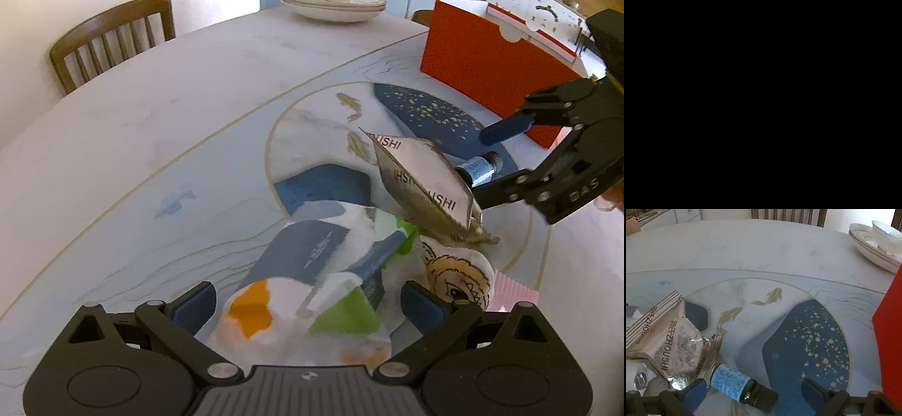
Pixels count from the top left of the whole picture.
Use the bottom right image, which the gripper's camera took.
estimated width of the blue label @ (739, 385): 3 cm
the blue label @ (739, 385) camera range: 15 cm
